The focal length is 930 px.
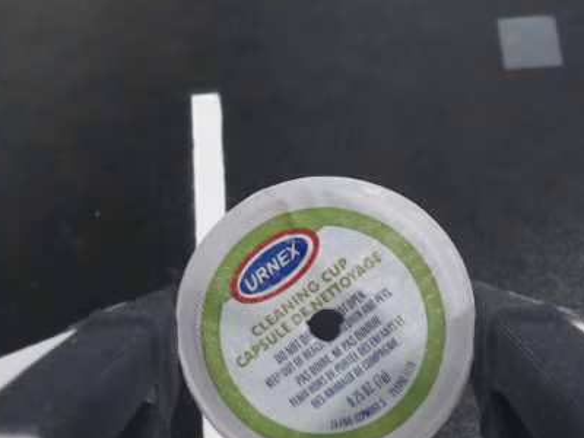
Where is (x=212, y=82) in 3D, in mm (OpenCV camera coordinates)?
(-25, -43, 297)

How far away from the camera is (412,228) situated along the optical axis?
12.0 centimetres

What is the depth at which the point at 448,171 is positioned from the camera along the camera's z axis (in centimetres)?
28.3

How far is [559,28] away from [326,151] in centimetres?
8.6

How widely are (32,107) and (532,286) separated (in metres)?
0.163

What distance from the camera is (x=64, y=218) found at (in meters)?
0.284

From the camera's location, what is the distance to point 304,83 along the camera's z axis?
29.5 centimetres

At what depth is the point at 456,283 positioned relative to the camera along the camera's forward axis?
119mm

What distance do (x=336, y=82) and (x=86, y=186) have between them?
0.273ft

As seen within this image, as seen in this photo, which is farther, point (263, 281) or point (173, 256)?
point (173, 256)

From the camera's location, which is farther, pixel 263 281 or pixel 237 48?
pixel 237 48

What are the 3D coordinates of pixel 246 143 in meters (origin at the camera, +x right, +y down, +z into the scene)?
(-0.014, -0.023, 0.289)

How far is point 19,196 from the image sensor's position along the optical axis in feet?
0.940

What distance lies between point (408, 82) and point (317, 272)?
18.2cm

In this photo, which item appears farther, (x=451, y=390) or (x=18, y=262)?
(x=18, y=262)

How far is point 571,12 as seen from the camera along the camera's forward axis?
299 mm

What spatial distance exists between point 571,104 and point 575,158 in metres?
0.018

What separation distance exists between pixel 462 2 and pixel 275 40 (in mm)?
62

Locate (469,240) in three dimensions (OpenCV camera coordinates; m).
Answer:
(0.053, 0.006, 0.275)

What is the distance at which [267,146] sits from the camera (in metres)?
0.288

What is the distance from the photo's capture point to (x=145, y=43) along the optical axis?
0.993 feet
